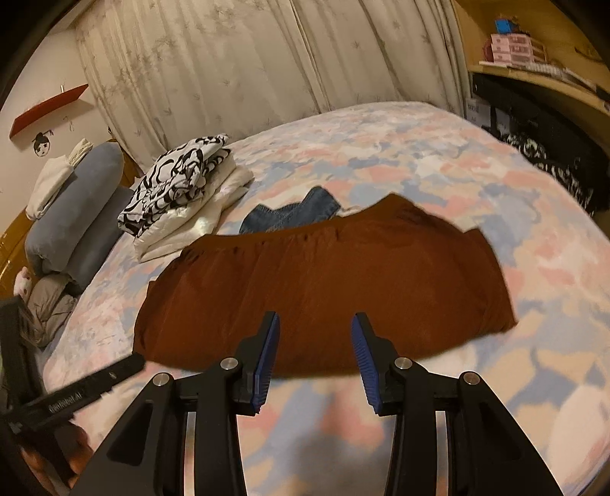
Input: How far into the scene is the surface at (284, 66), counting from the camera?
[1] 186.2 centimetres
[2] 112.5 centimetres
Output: [2] 112.5 centimetres
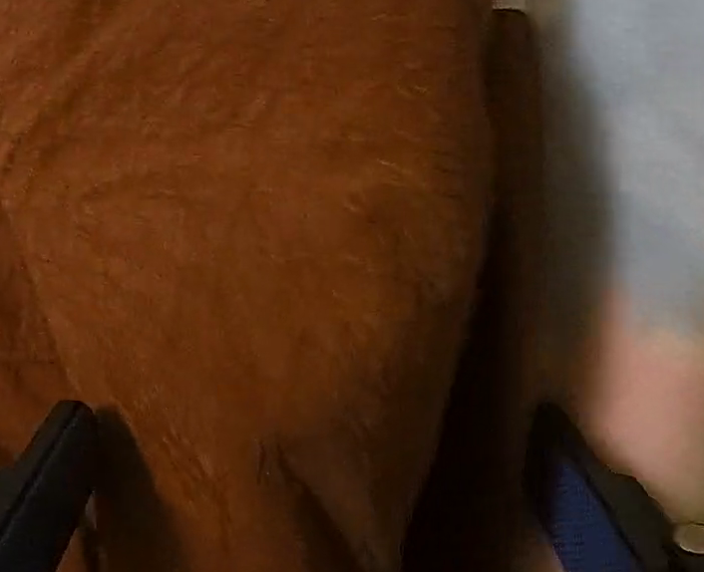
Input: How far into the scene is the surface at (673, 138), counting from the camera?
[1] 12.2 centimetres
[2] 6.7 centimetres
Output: [1] 12.2 centimetres
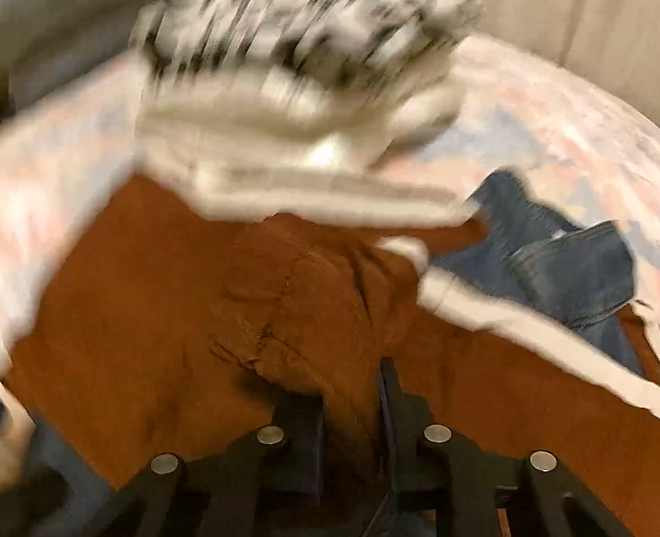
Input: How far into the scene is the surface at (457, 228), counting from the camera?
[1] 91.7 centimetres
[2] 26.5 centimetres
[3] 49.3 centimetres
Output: [2] 26.5 centimetres
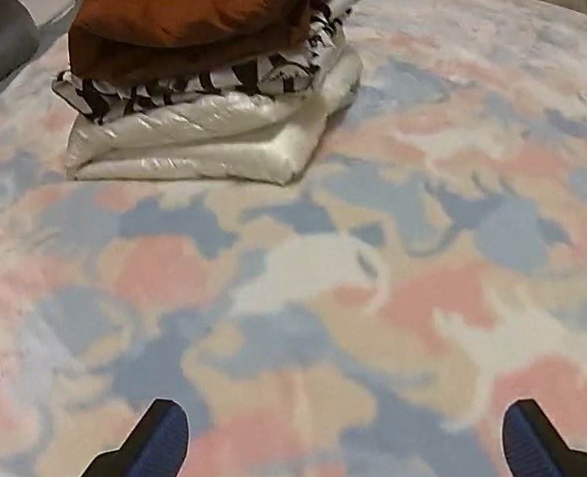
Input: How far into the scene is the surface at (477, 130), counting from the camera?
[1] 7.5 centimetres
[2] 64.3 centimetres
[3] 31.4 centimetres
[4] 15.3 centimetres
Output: [2] 64.3 centimetres
